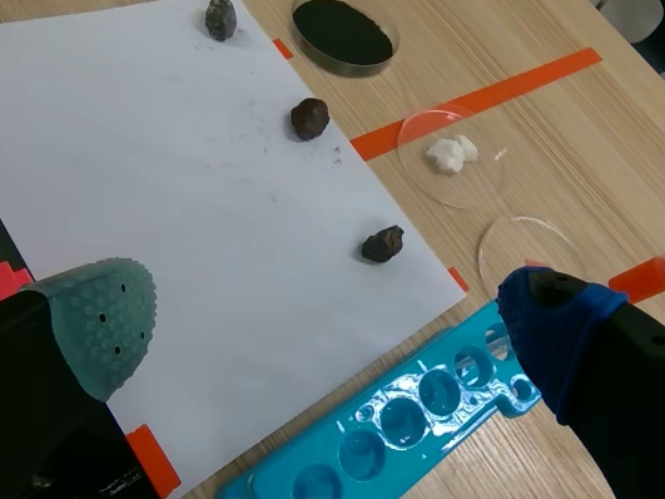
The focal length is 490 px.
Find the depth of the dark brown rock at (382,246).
The dark brown rock at (382,246) sits about 30.0 cm away.
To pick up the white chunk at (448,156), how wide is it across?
Around 2.7 cm across.
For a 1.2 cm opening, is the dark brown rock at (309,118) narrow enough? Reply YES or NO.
NO.
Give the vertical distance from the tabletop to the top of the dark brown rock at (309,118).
It reaches 2.1 cm.
